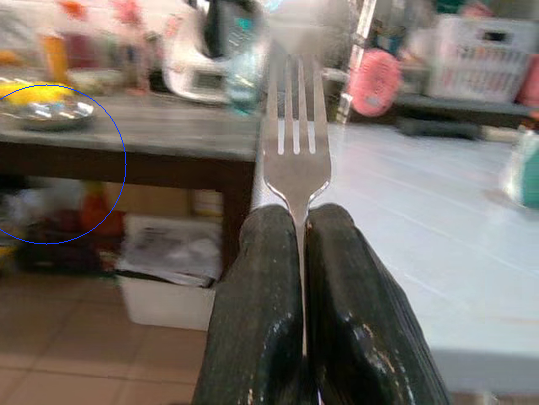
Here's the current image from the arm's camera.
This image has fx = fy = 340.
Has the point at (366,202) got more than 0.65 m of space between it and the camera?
Nope.

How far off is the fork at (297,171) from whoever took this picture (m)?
0.114 m.

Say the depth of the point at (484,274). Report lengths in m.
0.311 m.

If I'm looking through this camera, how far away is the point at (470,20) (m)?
0.786 m.

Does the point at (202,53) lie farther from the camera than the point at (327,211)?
Yep.

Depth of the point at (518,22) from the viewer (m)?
0.787 m.

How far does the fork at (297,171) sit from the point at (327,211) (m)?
0.028 m.

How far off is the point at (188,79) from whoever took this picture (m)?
0.959 m.

